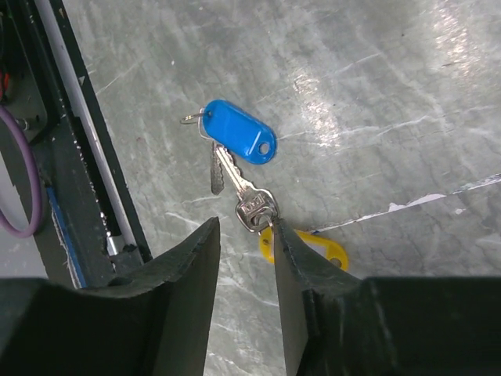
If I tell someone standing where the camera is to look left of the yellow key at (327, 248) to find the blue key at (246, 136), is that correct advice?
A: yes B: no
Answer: A
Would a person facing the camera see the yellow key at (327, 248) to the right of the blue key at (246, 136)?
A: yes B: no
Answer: B
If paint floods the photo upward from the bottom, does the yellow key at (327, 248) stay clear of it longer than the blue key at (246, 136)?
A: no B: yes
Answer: A
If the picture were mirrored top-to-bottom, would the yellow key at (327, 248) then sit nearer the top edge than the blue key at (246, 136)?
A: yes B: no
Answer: A
